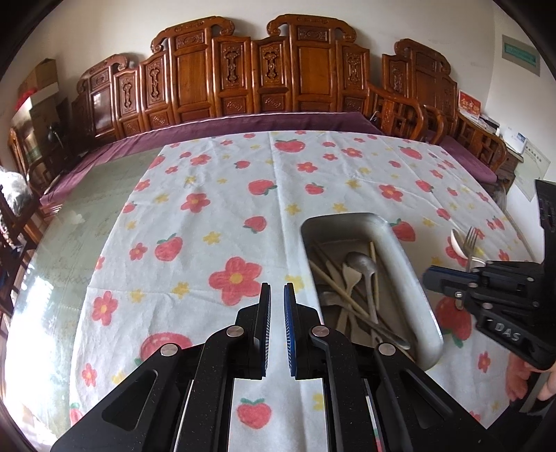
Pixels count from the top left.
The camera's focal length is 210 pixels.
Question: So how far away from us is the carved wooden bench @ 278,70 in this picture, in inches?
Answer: 36.5in

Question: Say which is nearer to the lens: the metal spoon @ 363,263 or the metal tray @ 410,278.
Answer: the metal tray

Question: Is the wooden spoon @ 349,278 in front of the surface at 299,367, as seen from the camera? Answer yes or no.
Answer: no

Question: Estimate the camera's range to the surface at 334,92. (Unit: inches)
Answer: 39.6in

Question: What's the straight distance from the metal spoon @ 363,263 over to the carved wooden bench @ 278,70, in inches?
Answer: 46.1in

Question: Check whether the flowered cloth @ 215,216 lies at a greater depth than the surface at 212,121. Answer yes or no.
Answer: no

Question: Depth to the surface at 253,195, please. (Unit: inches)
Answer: 14.9in

